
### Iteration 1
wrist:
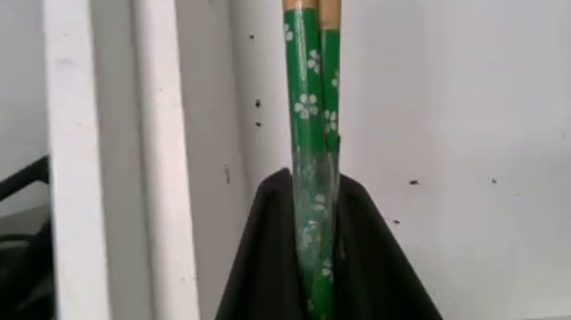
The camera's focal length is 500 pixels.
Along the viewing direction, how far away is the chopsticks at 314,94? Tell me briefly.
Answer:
9.1cm, roughly.

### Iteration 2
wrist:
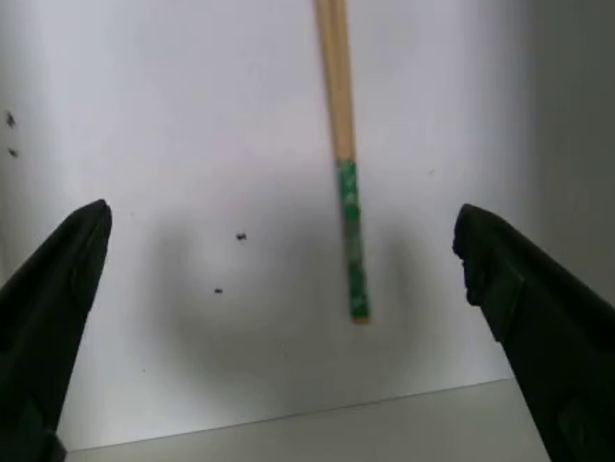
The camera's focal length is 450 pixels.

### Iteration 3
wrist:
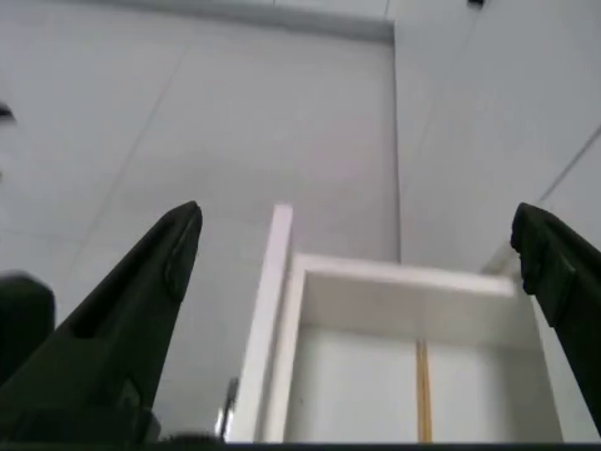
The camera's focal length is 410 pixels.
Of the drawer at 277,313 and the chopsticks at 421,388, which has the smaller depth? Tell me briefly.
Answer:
Pretty sure it's the drawer.

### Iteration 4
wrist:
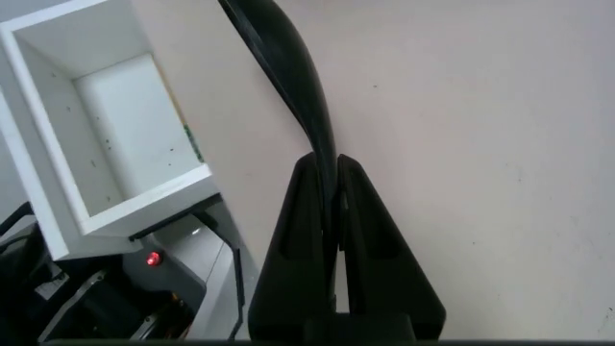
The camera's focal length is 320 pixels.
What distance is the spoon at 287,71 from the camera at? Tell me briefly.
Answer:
9.5cm, roughly.
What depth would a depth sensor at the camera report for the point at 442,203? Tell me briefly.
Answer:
I'd estimate 17.1cm.
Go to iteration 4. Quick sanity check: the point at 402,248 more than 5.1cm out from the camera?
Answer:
yes
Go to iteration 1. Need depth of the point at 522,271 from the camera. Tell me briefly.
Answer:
The point at 522,271 sits about 30.6cm away.
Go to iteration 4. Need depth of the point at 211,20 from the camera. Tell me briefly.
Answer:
About 17.4cm.
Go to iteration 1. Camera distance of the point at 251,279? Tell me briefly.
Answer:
Its depth is about 9.4cm.
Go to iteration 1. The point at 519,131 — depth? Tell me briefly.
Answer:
I'd say 32.2cm.
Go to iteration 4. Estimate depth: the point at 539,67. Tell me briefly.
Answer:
Maybe 20.0cm.
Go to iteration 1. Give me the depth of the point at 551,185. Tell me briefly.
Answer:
It's about 31.3cm away.
